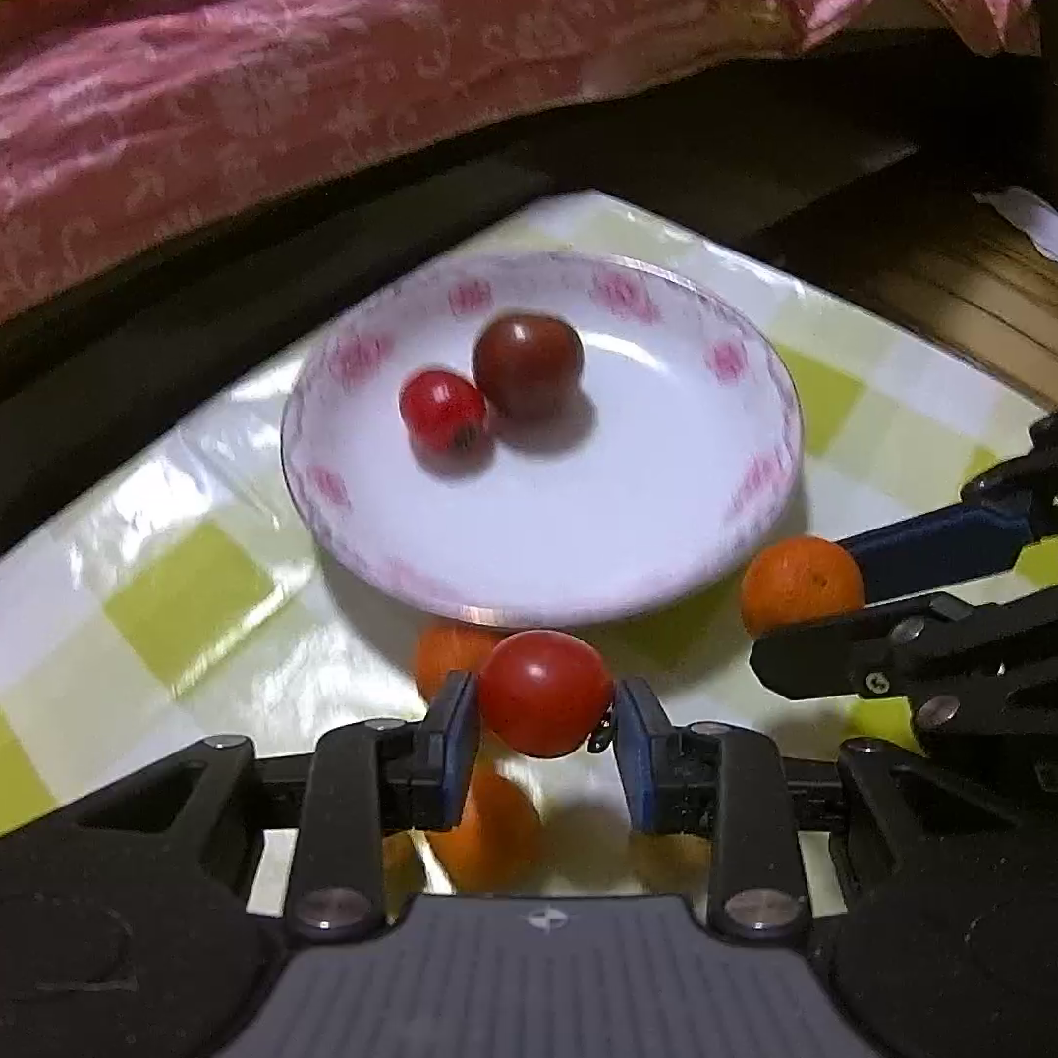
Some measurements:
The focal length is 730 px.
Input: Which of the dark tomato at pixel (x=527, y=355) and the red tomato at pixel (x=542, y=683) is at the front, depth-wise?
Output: the red tomato
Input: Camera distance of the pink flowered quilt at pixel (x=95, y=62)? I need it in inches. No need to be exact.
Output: 8 in
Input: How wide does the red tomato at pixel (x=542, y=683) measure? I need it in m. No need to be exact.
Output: 0.03 m
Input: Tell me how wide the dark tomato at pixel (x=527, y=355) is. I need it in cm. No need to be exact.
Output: 4 cm
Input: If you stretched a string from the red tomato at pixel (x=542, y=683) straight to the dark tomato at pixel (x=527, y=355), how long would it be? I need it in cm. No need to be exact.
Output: 14 cm
